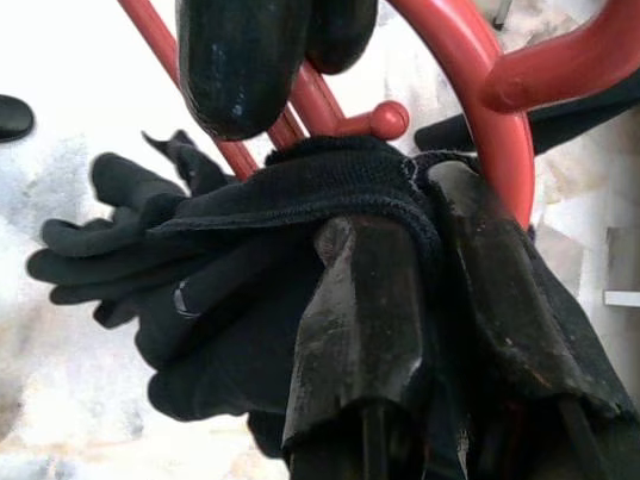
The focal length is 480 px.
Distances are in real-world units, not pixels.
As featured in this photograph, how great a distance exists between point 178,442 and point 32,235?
38.2 centimetres

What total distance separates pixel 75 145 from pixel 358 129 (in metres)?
0.730

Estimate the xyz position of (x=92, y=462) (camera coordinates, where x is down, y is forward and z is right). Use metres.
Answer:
(0.324, 0.735, -0.330)

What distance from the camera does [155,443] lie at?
77.3cm

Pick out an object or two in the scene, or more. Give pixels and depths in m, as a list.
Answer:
- black garment (199, 293): 0.141 m

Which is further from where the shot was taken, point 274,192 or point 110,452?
point 110,452

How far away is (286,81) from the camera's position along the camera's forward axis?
0.284ft

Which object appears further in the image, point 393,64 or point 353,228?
point 393,64

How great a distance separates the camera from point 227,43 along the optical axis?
0.252 feet

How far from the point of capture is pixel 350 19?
0.309ft

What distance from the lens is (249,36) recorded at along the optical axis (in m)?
0.076

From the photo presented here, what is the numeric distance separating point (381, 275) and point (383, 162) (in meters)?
0.032

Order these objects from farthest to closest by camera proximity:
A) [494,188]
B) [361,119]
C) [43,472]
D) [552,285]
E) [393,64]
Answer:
[393,64]
[43,472]
[361,119]
[494,188]
[552,285]

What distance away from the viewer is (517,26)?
3.726 feet

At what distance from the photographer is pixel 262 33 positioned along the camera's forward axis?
7.8 centimetres

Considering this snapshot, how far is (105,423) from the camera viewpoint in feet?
2.436

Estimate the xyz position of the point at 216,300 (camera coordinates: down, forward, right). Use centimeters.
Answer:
(1.7, 13.9, -2.9)

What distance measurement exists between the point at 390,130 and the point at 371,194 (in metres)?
0.025
